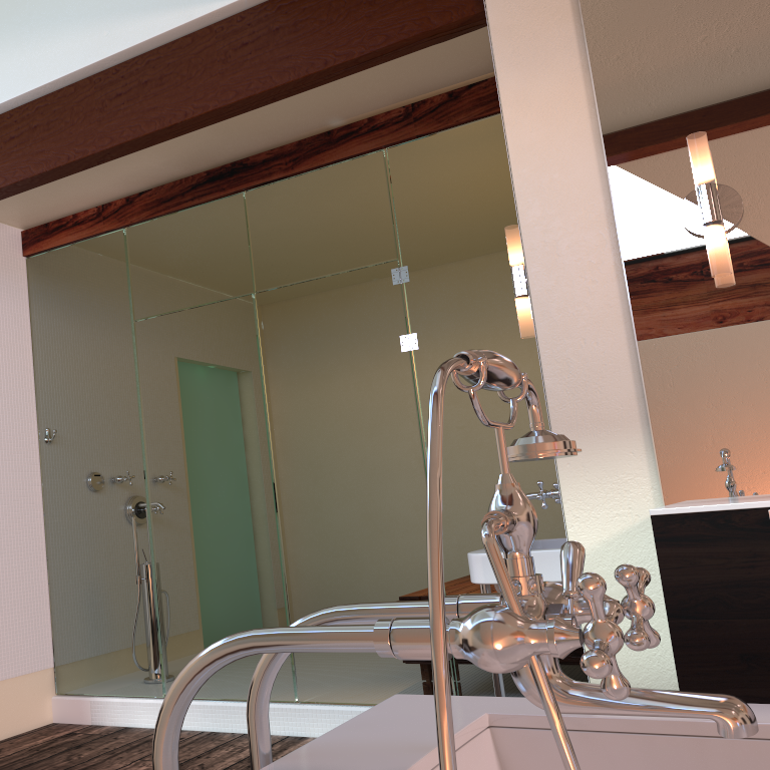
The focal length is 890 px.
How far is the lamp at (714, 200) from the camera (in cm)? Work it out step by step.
Edge pixels: (702, 131), (733, 285)
True size ≈ 35.7 cm
Size in the image = √((733 - 702)² + (285 - 131)²) = 157 px
Depth = focal length · true size / size in the image = 890 · 35.7 / 157 = 202.4 cm
